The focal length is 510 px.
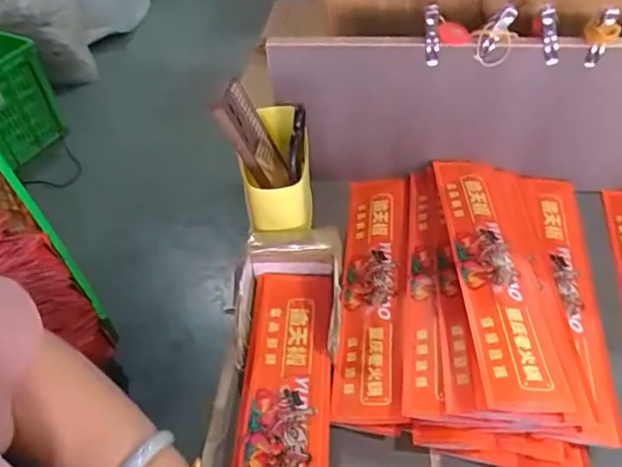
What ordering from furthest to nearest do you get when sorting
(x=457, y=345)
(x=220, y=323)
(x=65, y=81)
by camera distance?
(x=65, y=81) → (x=220, y=323) → (x=457, y=345)

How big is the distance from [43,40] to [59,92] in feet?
0.781

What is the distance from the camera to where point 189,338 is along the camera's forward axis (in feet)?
4.075

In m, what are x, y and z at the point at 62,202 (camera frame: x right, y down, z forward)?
(-0.846, -0.104, 1.750)

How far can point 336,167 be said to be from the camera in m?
0.718

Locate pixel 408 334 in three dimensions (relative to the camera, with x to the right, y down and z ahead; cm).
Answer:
(9.6, 9.9, 50.3)

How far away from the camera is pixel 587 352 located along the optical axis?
49.2cm

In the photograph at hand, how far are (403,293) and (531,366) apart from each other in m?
0.151

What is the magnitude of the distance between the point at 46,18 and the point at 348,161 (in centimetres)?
193.3

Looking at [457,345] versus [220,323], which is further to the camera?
[220,323]

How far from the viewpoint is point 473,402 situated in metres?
0.429

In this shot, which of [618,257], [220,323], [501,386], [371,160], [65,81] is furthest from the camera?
[65,81]

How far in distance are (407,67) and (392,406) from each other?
0.360 meters

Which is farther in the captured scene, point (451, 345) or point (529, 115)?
point (529, 115)

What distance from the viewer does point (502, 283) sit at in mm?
498

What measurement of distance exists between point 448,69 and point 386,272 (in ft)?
0.773

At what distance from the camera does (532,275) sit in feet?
1.726

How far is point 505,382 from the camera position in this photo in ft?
1.385

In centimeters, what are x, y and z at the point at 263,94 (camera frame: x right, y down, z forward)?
(-7.8, -22.6, 83.5)

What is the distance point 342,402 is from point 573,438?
197 mm

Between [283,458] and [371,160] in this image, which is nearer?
[283,458]

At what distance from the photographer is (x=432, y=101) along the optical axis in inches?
23.94

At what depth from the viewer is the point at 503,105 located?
0.597 meters
